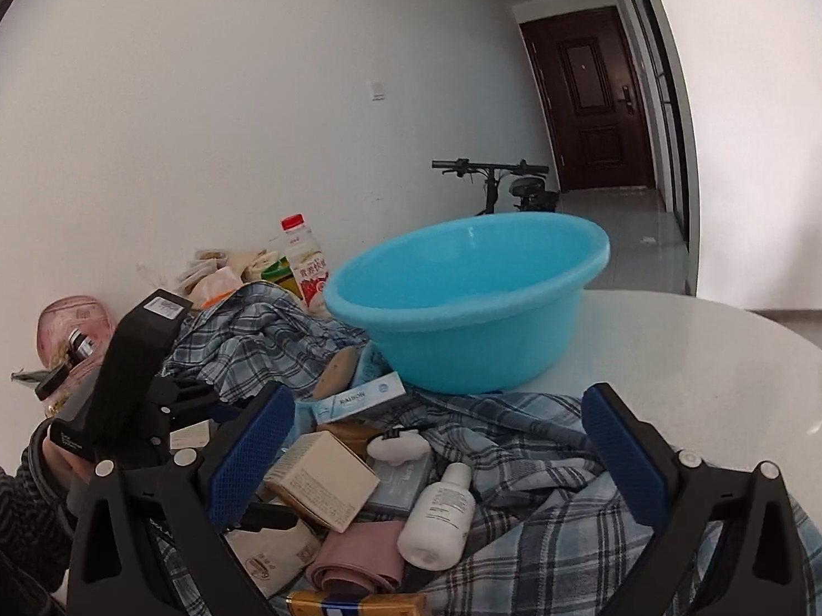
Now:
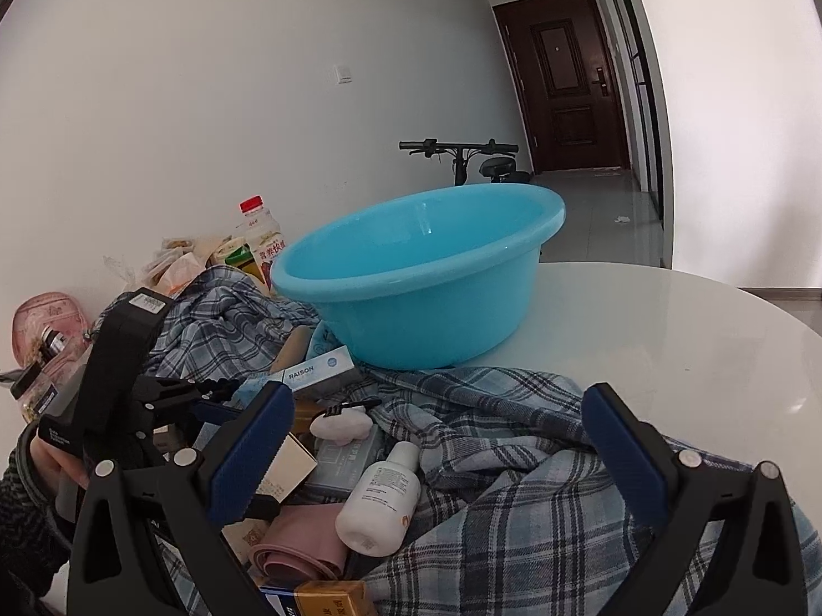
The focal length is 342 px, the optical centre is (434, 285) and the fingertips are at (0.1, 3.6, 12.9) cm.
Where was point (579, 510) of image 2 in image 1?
[621, 524]
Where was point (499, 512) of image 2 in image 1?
[552, 527]
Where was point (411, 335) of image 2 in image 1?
[464, 363]
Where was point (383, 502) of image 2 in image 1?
[446, 520]
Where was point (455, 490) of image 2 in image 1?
[507, 508]
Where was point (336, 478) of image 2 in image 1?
[390, 496]
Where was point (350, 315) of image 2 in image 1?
[406, 342]
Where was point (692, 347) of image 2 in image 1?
[720, 376]
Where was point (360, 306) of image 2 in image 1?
[413, 336]
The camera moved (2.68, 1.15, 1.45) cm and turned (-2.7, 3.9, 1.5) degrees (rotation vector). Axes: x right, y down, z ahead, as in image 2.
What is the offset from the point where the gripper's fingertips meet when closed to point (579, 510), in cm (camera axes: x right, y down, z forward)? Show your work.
In image 1: (621, 524)
Lens distortion: too large to triangulate
Estimated depth ~ 14.5 cm
Right of the camera ~ 8.0 cm
Down from the camera ~ 12.4 cm
From the fingertips = (right, down, depth) - fingertips = (8.0, 12.4, 14.5) - (0.1, 3.6, 12.9) = (7.9, 8.8, 1.6) cm
Would the fingertips close on that exact spot? no
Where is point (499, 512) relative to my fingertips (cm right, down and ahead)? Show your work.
In image 1: (552, 527)
Lens distortion: too large to triangulate
Estimated depth ~ 15.1 cm
Right of the camera ~ 3.5 cm
Down from the camera ~ 12.1 cm
From the fingertips = (right, down, depth) - fingertips = (3.5, 12.1, 15.1) - (0.1, 3.6, 12.9) = (3.4, 8.5, 2.2) cm
Would the fingertips close on that exact spot? no
